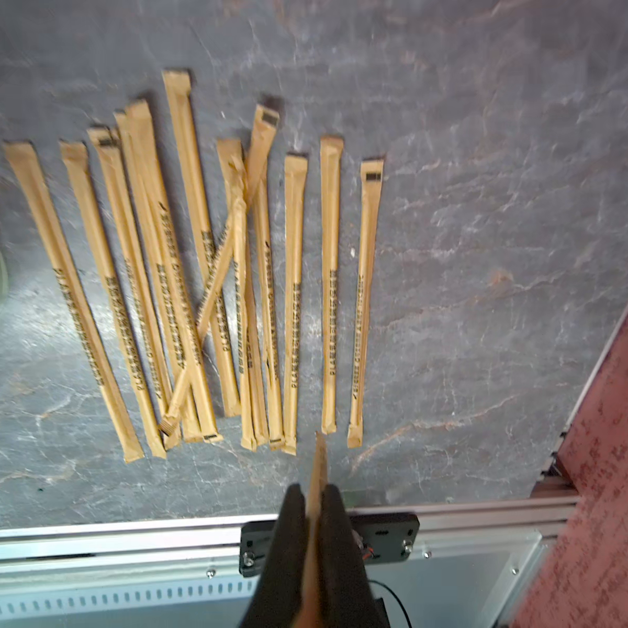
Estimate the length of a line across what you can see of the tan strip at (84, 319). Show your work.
Actual size: about 23.9 cm
Endpoints: (16, 143), (139, 458)
Apparent size = sqrt((139 - 16)^2 + (458 - 143)^2) = 338 px
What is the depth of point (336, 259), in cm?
26.3
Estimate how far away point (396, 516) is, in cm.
40.2
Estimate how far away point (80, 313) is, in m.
0.253
